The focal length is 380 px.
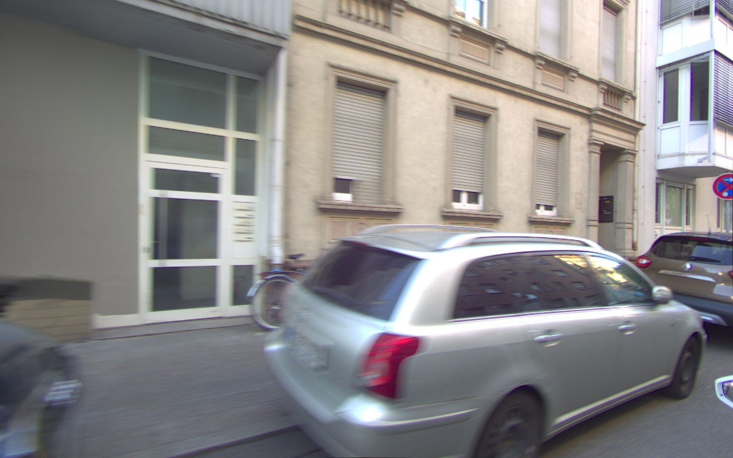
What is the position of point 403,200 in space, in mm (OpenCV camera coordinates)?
(610, -529, 6638)

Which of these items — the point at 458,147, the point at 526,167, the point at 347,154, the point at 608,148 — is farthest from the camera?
the point at 608,148

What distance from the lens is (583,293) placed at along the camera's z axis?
9.47 feet

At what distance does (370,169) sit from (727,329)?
6.55 metres

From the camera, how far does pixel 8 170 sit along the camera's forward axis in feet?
13.1

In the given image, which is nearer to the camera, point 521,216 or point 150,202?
point 150,202

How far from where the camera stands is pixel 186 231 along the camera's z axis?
675 centimetres

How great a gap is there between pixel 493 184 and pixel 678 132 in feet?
23.4

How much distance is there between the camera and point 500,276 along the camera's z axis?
8.33ft

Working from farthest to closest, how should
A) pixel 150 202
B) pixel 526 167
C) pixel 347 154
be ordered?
pixel 526 167 > pixel 347 154 > pixel 150 202

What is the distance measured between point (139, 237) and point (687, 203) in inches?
621

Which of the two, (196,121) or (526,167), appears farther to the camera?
(526,167)

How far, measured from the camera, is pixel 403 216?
6.64 meters

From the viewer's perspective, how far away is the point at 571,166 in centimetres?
911

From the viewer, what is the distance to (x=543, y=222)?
8.60 m

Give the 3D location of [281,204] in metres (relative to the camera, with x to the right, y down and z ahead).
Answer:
(-1.29, -0.39, 5.53)

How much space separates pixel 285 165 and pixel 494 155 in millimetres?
4450

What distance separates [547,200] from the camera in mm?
8896

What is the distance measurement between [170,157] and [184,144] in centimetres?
33

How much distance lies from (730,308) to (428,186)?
4.65 metres

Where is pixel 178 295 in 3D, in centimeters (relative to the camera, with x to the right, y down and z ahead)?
(-350, 113, 690)

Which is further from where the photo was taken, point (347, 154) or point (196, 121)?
point (347, 154)

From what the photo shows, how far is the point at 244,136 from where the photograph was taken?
5.56 m
